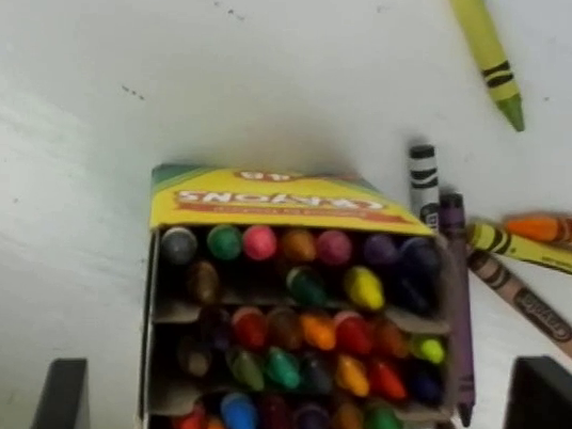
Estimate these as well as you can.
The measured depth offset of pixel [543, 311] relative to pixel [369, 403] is 0.110 m.
